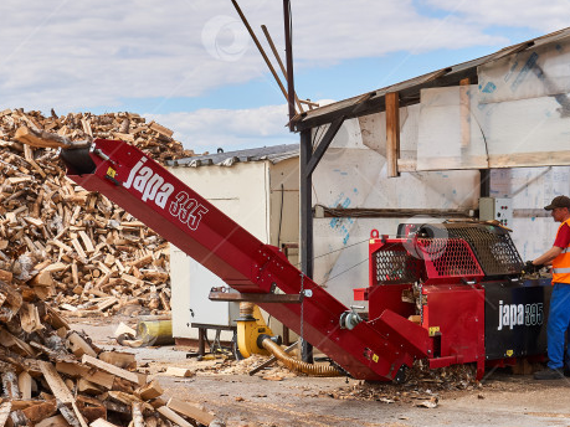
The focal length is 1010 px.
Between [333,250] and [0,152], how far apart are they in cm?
1558

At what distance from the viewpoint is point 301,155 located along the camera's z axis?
13030mm

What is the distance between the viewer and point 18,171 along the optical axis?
26120mm

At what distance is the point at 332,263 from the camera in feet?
45.0

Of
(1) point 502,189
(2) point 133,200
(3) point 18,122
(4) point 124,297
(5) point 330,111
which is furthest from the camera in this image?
(3) point 18,122

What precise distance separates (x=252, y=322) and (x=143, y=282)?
33.6 ft

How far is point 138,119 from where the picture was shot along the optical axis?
102ft

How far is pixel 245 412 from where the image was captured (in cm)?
979

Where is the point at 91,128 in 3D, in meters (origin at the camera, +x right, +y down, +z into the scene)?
(-5.69, -2.51, 29.37)

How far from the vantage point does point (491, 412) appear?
9.84 m

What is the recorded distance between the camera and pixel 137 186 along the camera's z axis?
29.3 ft

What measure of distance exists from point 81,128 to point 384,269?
1945 cm

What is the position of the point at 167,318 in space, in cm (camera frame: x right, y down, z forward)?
(-197, 176, 1673)

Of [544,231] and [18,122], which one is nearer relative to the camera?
[544,231]

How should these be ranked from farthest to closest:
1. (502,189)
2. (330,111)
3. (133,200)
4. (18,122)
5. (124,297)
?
(18,122) > (124,297) > (502,189) > (330,111) > (133,200)

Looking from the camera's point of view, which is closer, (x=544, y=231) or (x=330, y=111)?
(x=330, y=111)

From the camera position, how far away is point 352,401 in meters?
10.5

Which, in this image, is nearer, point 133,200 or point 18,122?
point 133,200

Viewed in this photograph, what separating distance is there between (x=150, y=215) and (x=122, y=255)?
620 inches

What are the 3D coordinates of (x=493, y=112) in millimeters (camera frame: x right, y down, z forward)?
(2132, -1035, 10581)

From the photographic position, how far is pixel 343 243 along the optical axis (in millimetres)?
13801

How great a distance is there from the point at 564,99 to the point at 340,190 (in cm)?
436

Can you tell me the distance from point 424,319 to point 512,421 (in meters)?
1.74
